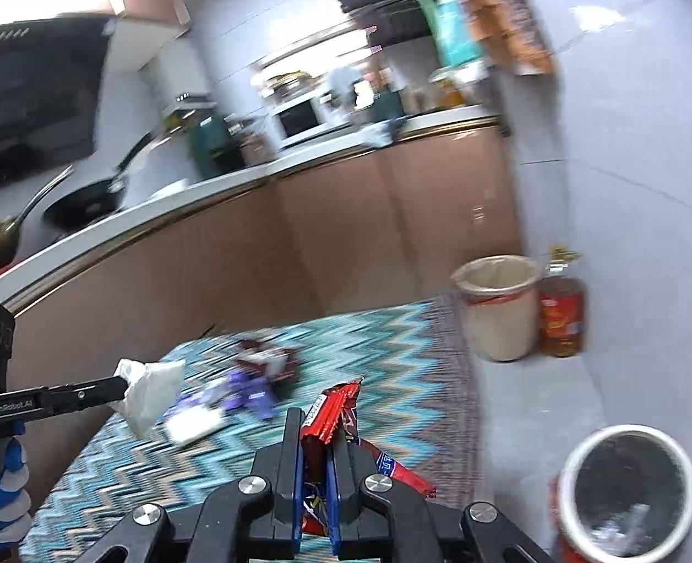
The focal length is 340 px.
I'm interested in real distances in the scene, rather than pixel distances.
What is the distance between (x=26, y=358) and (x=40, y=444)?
0.161 meters

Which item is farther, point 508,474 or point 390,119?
point 390,119

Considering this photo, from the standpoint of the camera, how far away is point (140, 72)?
4.322 ft

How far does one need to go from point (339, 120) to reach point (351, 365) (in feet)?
4.998

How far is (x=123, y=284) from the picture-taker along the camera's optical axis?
0.634 metres

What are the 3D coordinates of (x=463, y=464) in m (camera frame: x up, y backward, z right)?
(-0.150, -0.245, 0.104)

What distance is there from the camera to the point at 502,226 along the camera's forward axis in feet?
3.768

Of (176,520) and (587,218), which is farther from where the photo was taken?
(587,218)

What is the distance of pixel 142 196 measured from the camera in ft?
4.330

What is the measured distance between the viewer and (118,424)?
17.61 inches

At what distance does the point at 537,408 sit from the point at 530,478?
0.237m

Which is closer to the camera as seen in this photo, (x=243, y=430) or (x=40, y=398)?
(x=40, y=398)

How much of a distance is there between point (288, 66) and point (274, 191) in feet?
3.245

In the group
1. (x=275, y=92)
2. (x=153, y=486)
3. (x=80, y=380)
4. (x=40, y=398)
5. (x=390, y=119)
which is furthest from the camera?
(x=275, y=92)

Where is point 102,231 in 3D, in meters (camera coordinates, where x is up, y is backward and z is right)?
(0.130, -0.589, -0.516)

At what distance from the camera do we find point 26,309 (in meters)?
0.405

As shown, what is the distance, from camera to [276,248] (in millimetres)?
1257

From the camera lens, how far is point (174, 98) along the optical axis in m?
1.380

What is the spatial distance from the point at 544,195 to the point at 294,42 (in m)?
1.512

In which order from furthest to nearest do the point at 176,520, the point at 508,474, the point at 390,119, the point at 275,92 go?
the point at 275,92 → the point at 390,119 → the point at 508,474 → the point at 176,520

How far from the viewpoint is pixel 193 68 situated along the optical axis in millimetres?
1515

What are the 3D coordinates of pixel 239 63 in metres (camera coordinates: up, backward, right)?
(1.321, -1.630, -0.575)

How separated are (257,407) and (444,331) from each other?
26.1 centimetres
